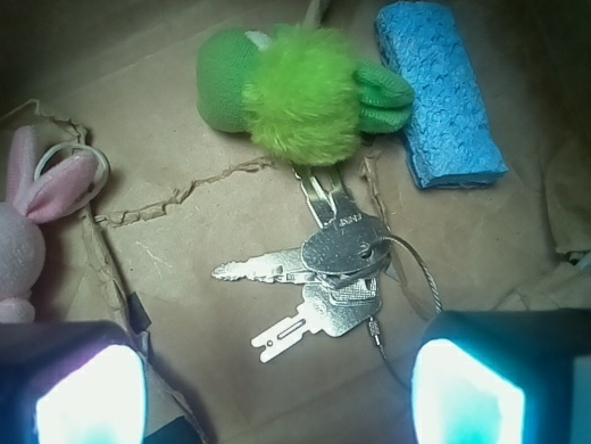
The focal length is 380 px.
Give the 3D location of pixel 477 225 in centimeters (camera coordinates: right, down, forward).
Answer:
(7.0, 0.2, 14.6)

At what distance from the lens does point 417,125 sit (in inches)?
5.20

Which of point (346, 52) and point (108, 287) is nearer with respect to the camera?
point (346, 52)

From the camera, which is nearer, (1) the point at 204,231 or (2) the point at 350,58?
(2) the point at 350,58

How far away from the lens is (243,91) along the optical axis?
0.118 metres

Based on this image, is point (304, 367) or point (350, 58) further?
point (304, 367)

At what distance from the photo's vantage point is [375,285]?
5.54 inches

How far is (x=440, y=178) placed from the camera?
0.434ft

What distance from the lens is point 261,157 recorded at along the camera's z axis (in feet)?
0.490

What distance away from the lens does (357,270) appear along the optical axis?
0.139 m

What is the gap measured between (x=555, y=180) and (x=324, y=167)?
83mm

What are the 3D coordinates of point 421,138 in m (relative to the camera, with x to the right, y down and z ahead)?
(0.044, -0.029, 0.132)

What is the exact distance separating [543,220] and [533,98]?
4.6 cm

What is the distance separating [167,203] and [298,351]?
7.5 cm

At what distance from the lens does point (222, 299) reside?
0.461ft

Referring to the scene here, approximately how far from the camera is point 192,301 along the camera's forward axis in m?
0.140

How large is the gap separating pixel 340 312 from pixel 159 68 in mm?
123

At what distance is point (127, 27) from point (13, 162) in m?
0.073

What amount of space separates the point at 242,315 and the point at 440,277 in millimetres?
76

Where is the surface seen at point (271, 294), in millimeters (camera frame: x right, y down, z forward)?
(-9, 27, 142)

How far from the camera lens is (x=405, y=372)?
0.139 metres
